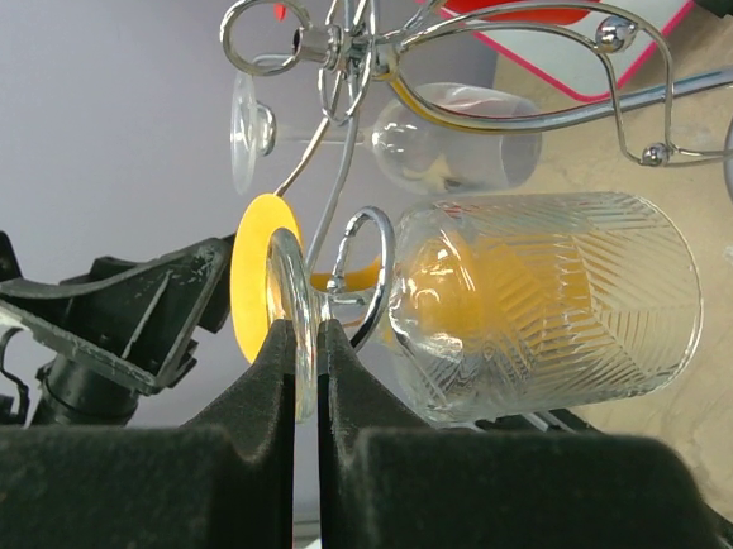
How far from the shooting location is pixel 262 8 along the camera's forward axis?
60.8cm

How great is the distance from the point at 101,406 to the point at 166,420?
0.422m

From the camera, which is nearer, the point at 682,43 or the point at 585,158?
the point at 682,43

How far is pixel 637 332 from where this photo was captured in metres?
0.148

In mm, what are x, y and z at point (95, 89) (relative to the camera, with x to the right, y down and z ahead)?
(-295, -202, 570)

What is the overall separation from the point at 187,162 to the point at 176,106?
0.207 feet

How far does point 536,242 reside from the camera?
0.486 feet

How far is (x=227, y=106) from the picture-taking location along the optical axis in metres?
0.621

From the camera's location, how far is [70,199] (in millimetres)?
588

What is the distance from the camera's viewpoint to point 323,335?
12.8 cm

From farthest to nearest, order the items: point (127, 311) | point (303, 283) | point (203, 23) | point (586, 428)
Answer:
1. point (203, 23)
2. point (586, 428)
3. point (127, 311)
4. point (303, 283)

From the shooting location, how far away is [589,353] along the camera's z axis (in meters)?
0.147

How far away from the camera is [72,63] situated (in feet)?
1.825

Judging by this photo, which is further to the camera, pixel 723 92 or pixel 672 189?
pixel 672 189

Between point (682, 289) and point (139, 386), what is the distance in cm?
23.4

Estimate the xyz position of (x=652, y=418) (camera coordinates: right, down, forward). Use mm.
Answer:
(228, 115, 461)

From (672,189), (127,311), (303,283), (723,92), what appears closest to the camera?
(303,283)

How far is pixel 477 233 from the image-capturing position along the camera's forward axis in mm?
147

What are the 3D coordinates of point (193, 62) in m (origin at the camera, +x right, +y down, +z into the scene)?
(-0.194, -0.237, 0.598)

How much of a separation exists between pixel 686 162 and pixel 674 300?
0.342m

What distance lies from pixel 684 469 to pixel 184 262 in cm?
26.9

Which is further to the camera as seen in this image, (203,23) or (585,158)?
(203,23)

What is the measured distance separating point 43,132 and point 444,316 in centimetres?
58.6
